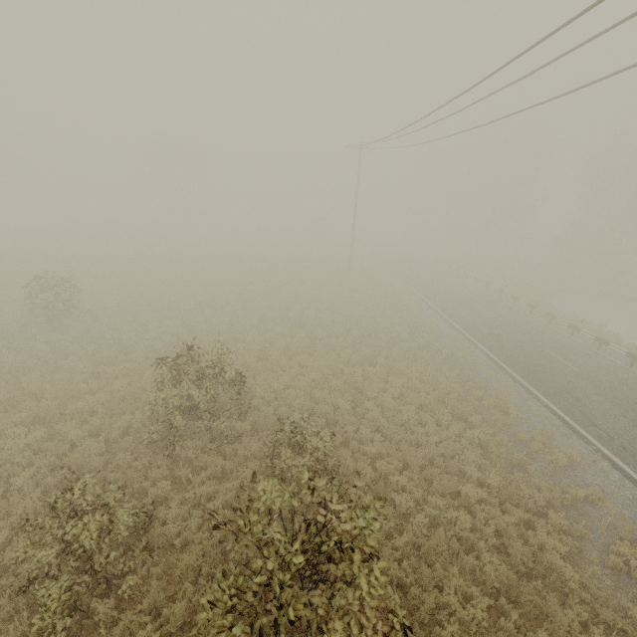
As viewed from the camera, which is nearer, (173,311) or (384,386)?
(384,386)

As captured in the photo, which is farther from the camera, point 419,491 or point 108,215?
point 108,215

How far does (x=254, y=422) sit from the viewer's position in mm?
11258

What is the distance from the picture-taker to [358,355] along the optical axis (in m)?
16.3

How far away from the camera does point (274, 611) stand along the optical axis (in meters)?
4.42

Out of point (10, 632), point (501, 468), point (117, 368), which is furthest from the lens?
point (117, 368)

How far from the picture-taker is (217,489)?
8852 mm

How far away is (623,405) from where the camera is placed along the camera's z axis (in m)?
13.5

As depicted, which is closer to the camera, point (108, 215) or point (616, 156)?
point (616, 156)

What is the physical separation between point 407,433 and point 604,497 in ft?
18.1

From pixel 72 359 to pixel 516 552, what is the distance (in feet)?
56.6

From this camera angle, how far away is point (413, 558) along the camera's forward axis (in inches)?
291

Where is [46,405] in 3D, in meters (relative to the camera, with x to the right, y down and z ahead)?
(-9.70, 3.10, 11.35)

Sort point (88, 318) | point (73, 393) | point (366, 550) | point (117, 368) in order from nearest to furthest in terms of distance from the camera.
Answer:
1. point (366, 550)
2. point (73, 393)
3. point (117, 368)
4. point (88, 318)

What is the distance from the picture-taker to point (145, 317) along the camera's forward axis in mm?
18438

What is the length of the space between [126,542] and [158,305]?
15.7m

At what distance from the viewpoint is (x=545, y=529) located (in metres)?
8.22

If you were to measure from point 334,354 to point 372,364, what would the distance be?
2.01 meters
